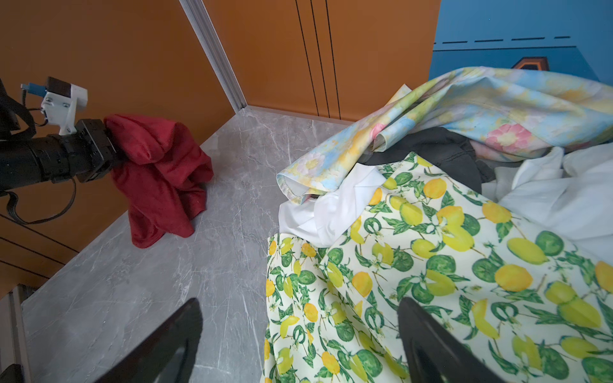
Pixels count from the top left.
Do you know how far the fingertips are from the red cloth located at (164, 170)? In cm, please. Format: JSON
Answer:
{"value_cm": 42.2}
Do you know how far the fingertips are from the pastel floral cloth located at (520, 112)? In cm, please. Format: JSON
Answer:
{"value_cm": 38.9}
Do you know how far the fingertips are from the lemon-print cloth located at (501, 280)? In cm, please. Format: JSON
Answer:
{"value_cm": 18.7}
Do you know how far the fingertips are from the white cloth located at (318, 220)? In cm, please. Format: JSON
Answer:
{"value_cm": 22.5}
